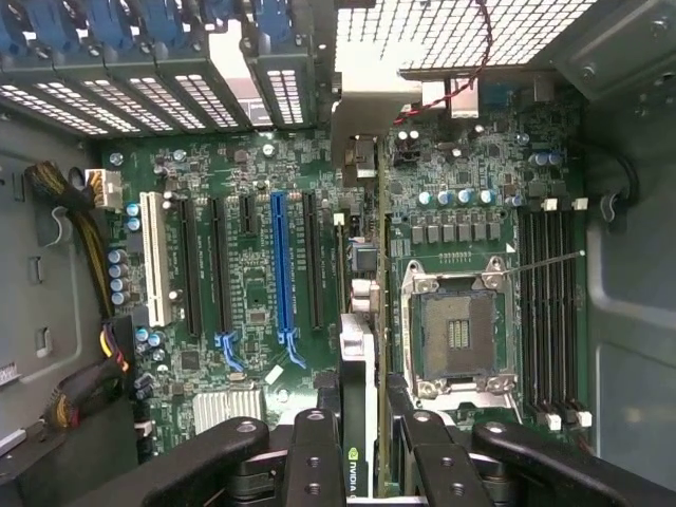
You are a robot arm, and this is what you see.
Give me the direct distance from the board at (299,389) to the CPU socket at (459,332).
A: 77 mm
B: 115 mm
C: 52 mm
-> B: 115 mm
So how far away from us is the board at (299,389) in this picture?
A: 181 mm
B: 435 mm
C: 281 mm
-> C: 281 mm
camera to the CPU socket at (459,332) distance pls
A: 155 mm
B: 85 mm
C: 282 mm
D: 47 mm
-> C: 282 mm
Depth check: is the surface at (411,387) in front of the surface at (626,165) from the camera's point of view?
A: No
B: Yes
-> A: No
From the camera, how far is the surface at (284,213)?
A: 63 mm
B: 271 mm
C: 130 mm
-> B: 271 mm
Taking depth into account, what's the distance between the surface at (284,213) and the surface at (626,165)?
A: 207 mm
B: 680 mm
C: 457 mm
D: 307 mm
-> A: 207 mm
Find which of the surface at (505,38) and the surface at (69,244) lies farther from the camera.
A: the surface at (505,38)
B: the surface at (69,244)
-> B: the surface at (69,244)
